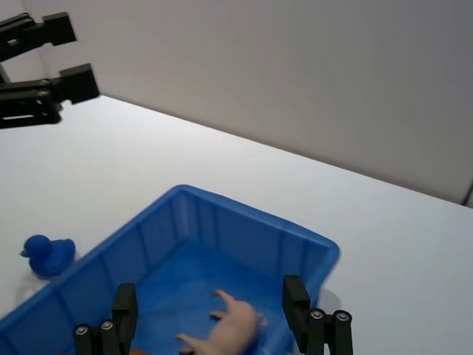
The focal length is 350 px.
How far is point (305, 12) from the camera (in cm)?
43.9
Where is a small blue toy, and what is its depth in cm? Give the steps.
Pixel: (51, 256)
Edges: (44, 277), (50, 240)
Apparent span = sqrt((50 - 44)**2 + (277 - 240)**2) = 37 px
Actual span ~ 4.2 cm
Distance = focal length * actual span / apparent span = 350 * 4.2 / 37 = 39.7 cm
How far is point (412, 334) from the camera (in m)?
0.300
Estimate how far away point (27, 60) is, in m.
0.858
